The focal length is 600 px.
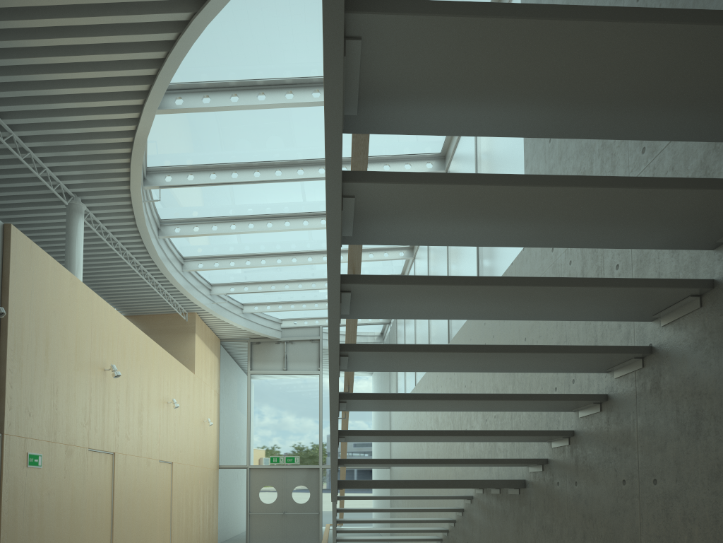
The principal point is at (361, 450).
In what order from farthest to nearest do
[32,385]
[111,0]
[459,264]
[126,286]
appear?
[126,286], [459,264], [32,385], [111,0]

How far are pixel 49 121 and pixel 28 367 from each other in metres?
2.51

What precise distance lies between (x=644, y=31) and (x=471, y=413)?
17.4ft

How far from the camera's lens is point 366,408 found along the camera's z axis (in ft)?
12.0

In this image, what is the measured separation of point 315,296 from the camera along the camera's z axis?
14.7 m

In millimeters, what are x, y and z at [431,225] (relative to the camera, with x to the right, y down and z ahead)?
(255, -825, 2199)

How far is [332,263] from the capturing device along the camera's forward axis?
7.09ft

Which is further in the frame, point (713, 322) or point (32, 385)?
point (32, 385)

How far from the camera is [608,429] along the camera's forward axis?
3.36 meters

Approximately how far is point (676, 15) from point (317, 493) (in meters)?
15.4

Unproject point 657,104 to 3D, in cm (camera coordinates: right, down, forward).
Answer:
(87, -101, 175)

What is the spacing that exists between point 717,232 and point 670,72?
33.5 inches

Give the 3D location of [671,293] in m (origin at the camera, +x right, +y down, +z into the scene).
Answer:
(1.28, -0.65, 2.48)

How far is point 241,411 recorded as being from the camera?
1656cm

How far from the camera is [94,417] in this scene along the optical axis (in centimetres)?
790

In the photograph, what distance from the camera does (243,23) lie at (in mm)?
5647

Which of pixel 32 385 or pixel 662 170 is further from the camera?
pixel 32 385

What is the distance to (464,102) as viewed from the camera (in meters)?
1.74

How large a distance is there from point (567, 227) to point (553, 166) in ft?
7.84

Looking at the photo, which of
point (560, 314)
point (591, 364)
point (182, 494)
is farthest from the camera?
point (182, 494)

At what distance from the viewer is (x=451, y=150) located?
7940 millimetres

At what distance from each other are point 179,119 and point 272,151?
4.27ft

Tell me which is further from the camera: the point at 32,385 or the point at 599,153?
the point at 32,385
